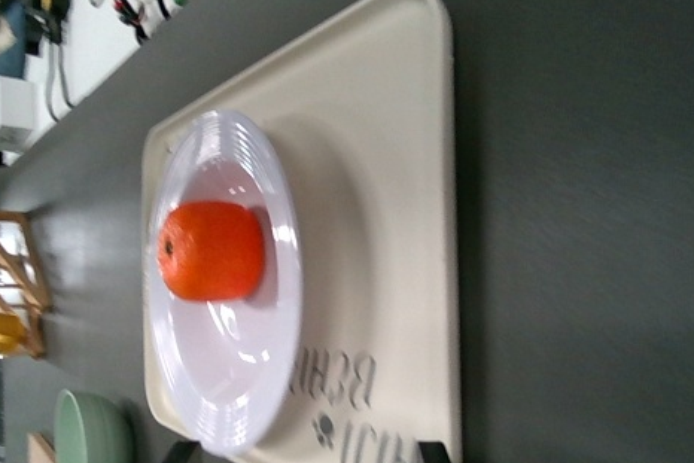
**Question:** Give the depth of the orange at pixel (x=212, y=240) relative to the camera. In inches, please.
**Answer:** It's about 13.9 inches away.

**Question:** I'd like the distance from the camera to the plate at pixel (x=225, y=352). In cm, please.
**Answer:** About 42.7 centimeters from the camera.

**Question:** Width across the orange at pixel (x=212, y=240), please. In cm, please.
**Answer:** Looks like 6.7 centimeters.

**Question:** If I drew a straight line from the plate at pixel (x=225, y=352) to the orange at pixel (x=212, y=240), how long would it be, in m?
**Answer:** Straight line: 0.108 meters.

